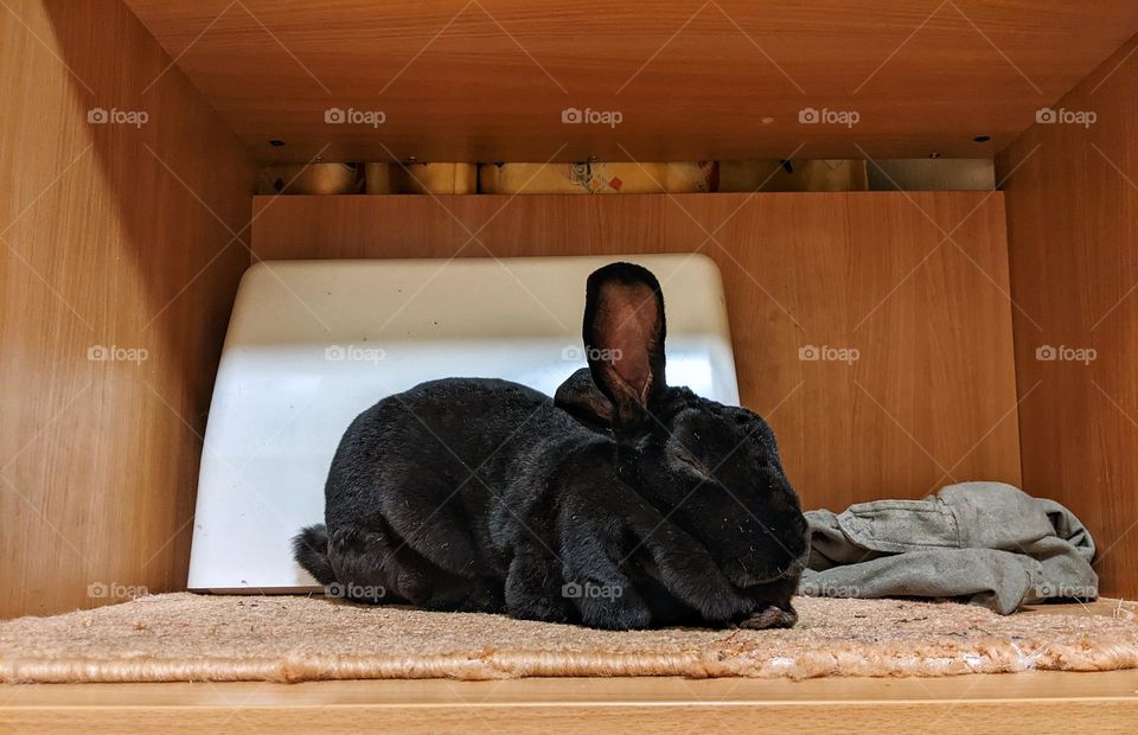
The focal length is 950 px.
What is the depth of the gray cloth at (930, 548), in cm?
97.6
